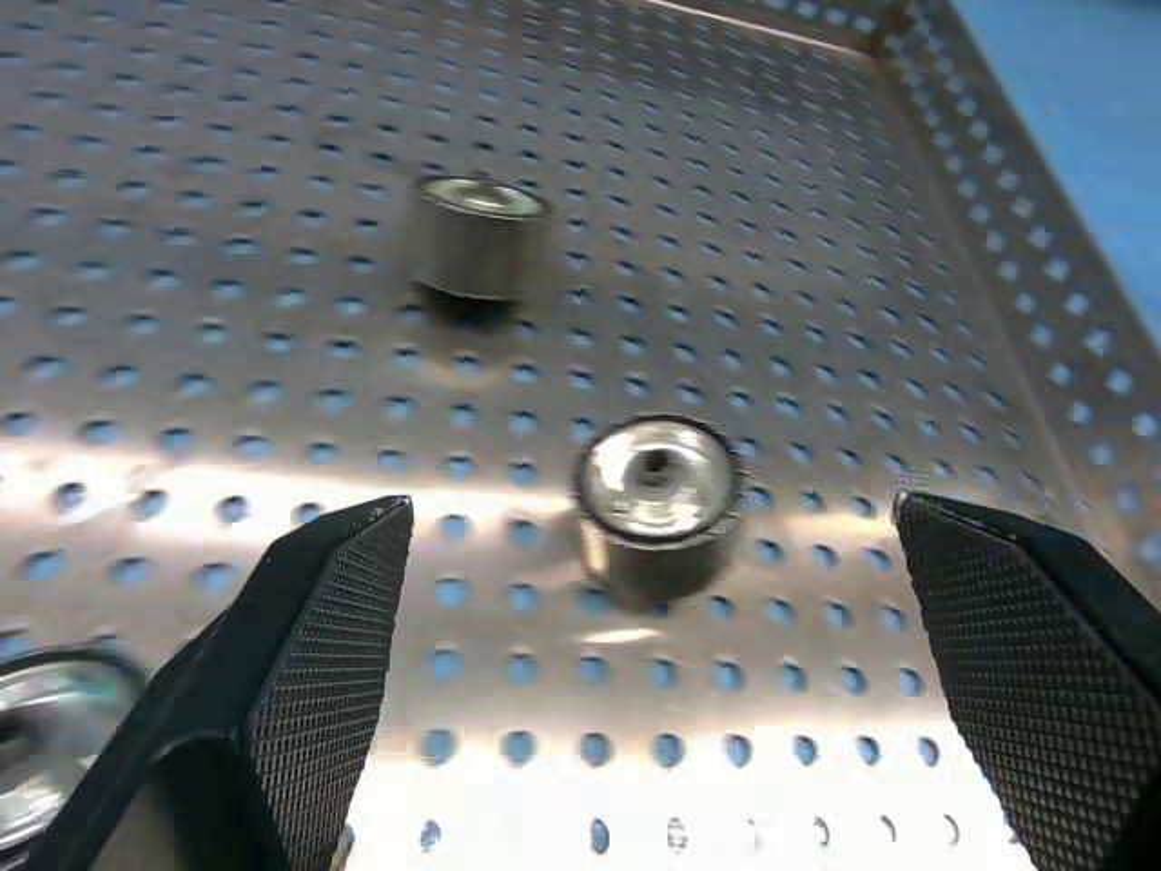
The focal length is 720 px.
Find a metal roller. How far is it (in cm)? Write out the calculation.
Position in the image: (659, 479)
Opposite edges: (658, 416), (658, 603)
Span in pixels = 603 - 416 = 187 px
True span ~ 5.4 cm
Distance = focal length * true span / span in pixels = 720 * 5.4 / 187 = 20.8 cm
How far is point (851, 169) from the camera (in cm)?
37.7
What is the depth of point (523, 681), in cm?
18.8
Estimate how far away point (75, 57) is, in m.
0.281
